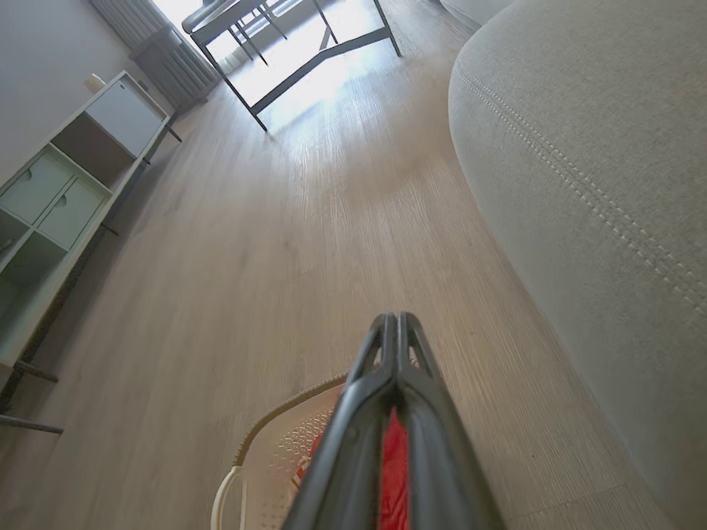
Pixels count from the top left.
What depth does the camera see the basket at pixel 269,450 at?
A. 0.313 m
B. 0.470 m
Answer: B
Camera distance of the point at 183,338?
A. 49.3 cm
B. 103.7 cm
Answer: B
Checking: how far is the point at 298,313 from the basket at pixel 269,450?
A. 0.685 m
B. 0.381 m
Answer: B
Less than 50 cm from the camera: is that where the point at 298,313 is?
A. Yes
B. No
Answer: B
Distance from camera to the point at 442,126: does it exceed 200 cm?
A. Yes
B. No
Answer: B
